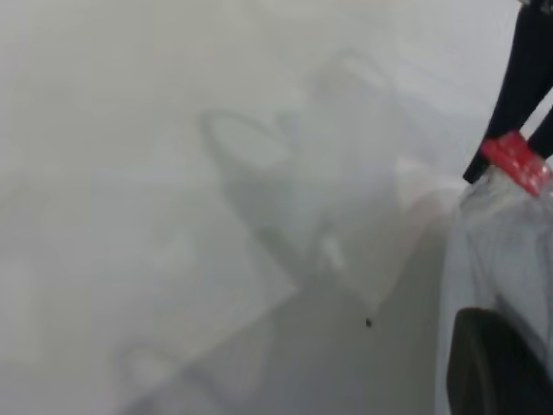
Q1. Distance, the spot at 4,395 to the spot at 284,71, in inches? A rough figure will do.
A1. 11 in.

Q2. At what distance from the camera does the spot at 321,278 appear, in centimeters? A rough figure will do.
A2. 30 cm.

